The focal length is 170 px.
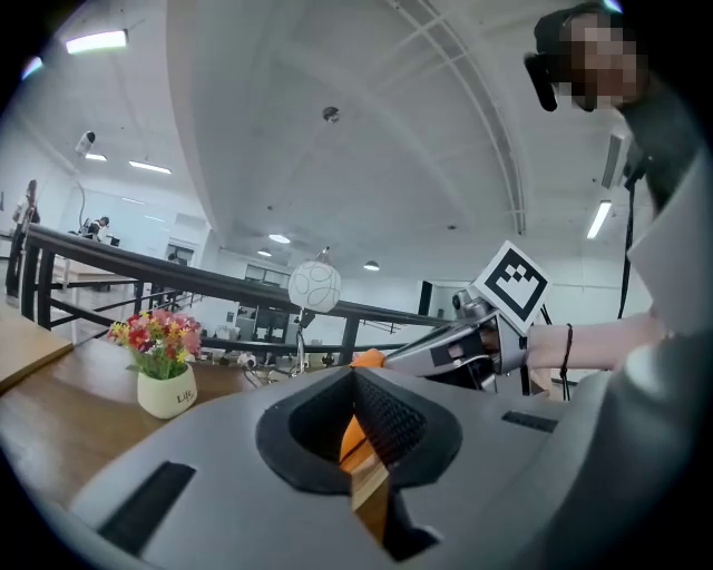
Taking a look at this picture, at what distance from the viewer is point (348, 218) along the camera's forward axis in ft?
13.520

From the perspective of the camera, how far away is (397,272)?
19.804 feet

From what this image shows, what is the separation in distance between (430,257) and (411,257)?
0.603 meters

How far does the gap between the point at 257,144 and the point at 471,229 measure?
15.969ft

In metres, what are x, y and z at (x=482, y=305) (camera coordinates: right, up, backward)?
(0.121, -0.019, -0.135)

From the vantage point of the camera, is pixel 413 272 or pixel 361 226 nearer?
pixel 361 226

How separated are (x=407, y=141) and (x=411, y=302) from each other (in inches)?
184.63

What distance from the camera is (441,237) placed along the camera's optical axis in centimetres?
408.6

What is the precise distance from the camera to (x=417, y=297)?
219.63 inches

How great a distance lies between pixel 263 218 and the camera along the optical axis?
4414mm

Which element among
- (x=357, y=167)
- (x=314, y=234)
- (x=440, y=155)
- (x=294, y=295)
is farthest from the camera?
(x=314, y=234)

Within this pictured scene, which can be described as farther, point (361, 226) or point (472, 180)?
point (361, 226)

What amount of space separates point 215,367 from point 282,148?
3376 mm

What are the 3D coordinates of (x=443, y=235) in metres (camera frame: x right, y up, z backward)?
(2.332, 1.307, -3.978)

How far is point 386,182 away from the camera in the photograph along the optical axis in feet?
9.368

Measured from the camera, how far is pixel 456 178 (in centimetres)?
240.1

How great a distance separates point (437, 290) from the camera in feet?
18.744
